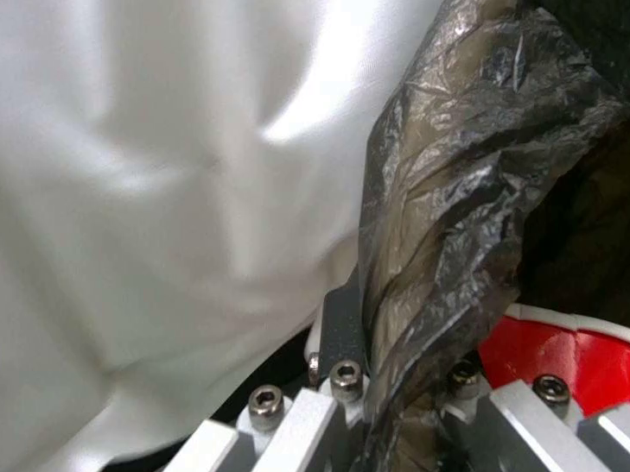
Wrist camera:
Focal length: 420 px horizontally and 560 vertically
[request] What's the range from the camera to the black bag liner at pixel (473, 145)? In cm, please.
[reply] 9 cm.
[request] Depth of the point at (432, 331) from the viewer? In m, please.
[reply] 0.09 m.
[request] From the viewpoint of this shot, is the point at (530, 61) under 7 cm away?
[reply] No.
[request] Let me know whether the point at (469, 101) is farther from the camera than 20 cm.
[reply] No.
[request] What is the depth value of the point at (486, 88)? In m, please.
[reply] 0.10 m.
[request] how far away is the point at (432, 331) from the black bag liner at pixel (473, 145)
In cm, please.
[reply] 3 cm.
